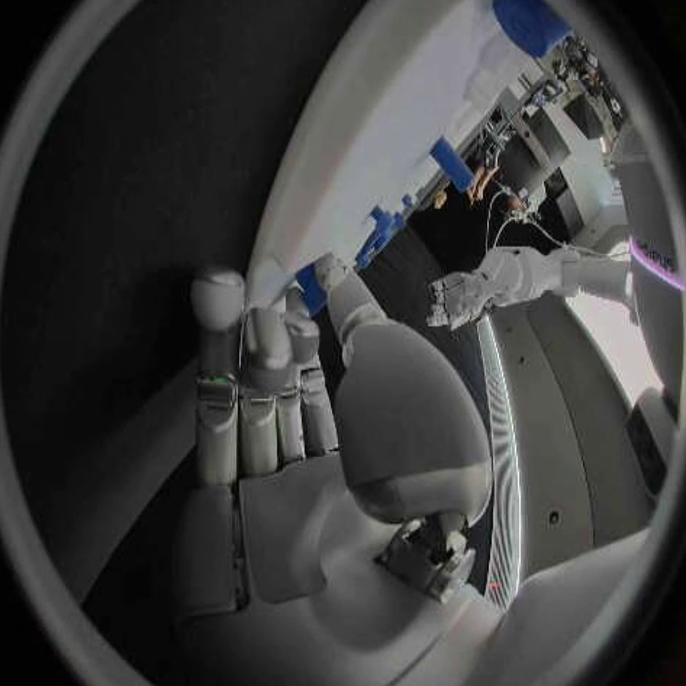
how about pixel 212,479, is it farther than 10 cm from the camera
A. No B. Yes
A.
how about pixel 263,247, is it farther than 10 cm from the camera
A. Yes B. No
B.
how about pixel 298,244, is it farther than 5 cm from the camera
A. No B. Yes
B.
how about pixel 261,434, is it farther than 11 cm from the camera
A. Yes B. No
B.
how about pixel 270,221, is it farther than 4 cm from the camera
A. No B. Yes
B.
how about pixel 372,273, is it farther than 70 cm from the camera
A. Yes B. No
A.
